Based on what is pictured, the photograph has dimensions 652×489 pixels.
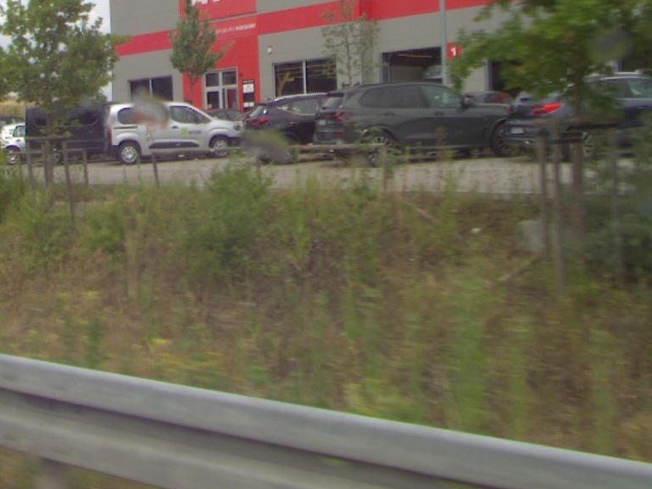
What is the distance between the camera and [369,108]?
18.3 m

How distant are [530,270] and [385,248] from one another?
1916 millimetres

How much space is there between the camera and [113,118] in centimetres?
2396

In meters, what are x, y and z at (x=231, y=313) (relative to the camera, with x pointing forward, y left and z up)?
(11.30, 1.29, -0.89)

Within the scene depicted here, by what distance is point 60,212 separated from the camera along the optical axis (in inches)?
562

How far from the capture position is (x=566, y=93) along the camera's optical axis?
30.5ft

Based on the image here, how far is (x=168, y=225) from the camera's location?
39.8ft

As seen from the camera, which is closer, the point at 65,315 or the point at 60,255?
the point at 65,315

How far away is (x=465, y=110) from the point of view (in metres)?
18.9

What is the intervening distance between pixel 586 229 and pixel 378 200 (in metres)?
2.26

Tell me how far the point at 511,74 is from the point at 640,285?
2547mm

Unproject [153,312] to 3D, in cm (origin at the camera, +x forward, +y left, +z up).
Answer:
(1119, 232, -90)

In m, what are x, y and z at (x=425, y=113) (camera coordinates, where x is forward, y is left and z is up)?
(18.59, -2.07, 2.72)

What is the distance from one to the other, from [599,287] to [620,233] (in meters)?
1.20

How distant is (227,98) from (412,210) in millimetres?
31714

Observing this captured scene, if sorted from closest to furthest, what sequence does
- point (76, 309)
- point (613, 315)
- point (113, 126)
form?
point (613, 315), point (76, 309), point (113, 126)

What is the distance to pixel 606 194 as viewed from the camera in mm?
10016

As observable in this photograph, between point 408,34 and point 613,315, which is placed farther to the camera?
point 408,34

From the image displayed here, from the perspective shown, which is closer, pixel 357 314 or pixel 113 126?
pixel 357 314

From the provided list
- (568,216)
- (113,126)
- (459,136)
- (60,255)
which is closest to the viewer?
(568,216)

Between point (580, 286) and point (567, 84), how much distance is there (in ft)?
6.80

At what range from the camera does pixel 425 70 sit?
1591 inches

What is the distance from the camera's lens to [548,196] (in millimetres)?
9818
